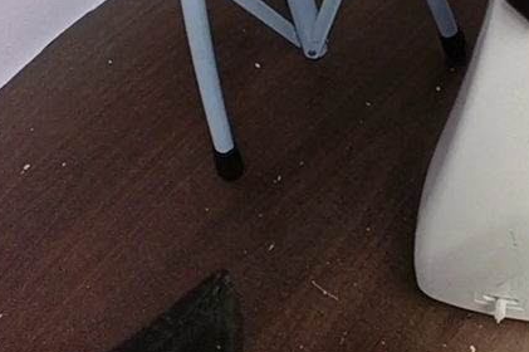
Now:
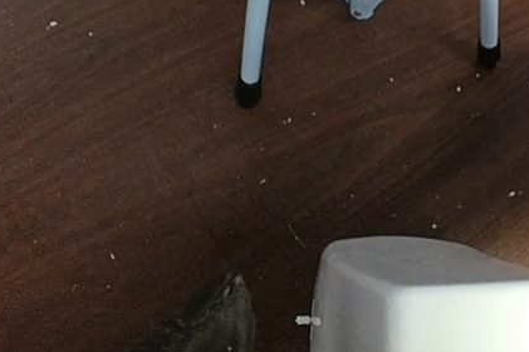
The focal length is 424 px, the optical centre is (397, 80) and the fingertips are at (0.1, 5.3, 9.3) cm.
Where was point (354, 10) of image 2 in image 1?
[308, 51]
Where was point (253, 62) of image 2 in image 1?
[221, 130]
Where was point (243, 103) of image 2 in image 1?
[227, 177]
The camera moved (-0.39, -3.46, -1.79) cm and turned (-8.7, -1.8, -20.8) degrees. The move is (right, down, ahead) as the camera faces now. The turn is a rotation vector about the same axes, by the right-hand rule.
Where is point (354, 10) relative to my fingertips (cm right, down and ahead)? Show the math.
Same point in image 1: (308, 51)
Lens distortion: small
With the camera's turn undone = (308, 51) rotated by (8.7, 1.8, 20.8) degrees = (347, -41)
Parallax in y = -41 − 10 = -51 px
Pixels from centre = -41 − 80 = -121 px
Depth = (focal length × move down − pixels from centre × move ahead) ÷ parallax = (424 × (-3.46) − (-121) × (-1.79)) ÷ (-51) = (-1467.04 − 216.59) ÷ (-51) = -1683.63 ÷ (-51) = 33.0 cm
Right of the camera = (x − centre x) × depth ÷ focal length = (354 − 397) × 33.0 ÷ 424 = -3.3 cm
Down from the camera = (y − centre y) × depth ÷ focal length = (10 − 80) × 33.0 ÷ 424 = -5.4 cm
From the fingertips = (right, down, depth) − fingertips = (-3.3, -5.4, 33.0) − (0.1, 5.3, 9.3) = (-3.4, -10.7, 23.7) cm
Between the fingers? no
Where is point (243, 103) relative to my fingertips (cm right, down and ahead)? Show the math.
Same point in image 1: (227, 177)
Lens distortion: noticeable, but triangulation still works here
With the camera's turn undone = (227, 177) rotated by (8.7, 1.8, 20.8) degrees = (233, 49)
Parallax in y = 49 − 103 = -54 px
Pixels from centre = 49 − 80 = -31 px
Depth = (focal length × move down − pixels from centre × move ahead) ÷ parallax = (424 × (-3.46) − (-31) × (-1.79)) ÷ (-54) = (-1467.04 − 55.49) ÷ (-54) = -1522.53 ÷ (-54) = 28.2 cm
Right of the camera ≈ -10.8 cm
Down from the camera ≈ 1.6 cm
From the fingertips = (right, down, depth) − fingertips = (-10.8, 1.6, 28.2) − (0.1, 5.3, 9.3) = (-10.9, -3.7, 18.9) cm
Between the fingers? no
